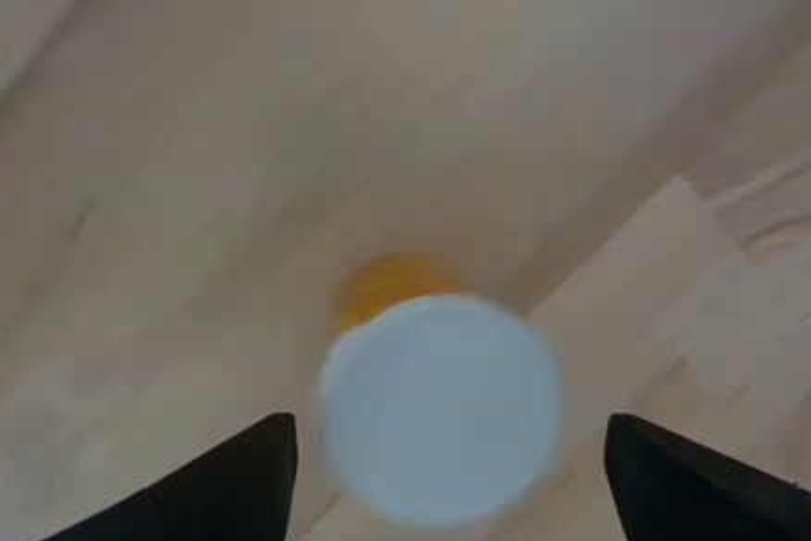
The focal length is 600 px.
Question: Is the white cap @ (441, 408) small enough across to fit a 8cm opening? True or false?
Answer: True

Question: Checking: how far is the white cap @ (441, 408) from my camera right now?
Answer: 11.1cm

